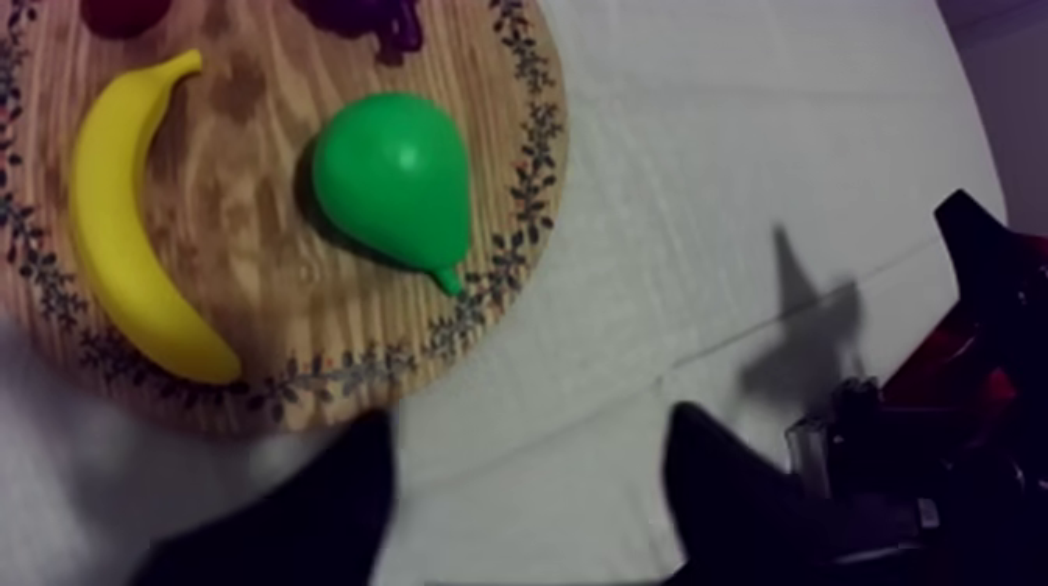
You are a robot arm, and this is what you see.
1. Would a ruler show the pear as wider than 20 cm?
No
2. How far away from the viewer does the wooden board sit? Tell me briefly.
26.3 cm.
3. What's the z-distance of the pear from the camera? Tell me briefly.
Approximately 24.0 cm.
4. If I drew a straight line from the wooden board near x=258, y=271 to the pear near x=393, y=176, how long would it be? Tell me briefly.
Straight line: 8.4 cm.
